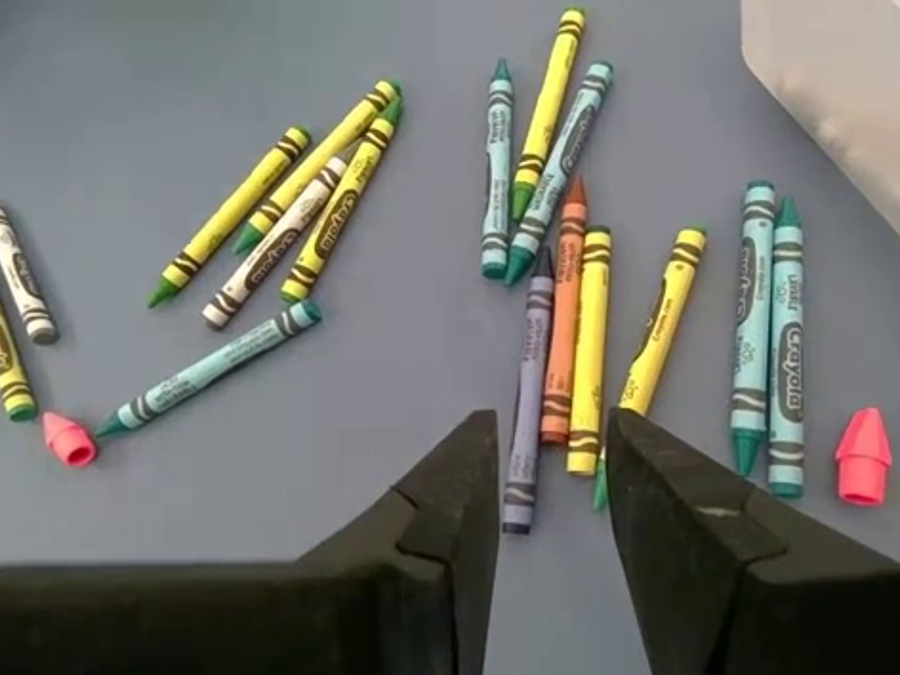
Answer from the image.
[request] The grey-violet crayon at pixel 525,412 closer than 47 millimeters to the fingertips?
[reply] Nope.
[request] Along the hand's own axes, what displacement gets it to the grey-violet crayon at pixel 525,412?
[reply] 2 millimeters left; 30 millimeters down; 71 millimeters forward.
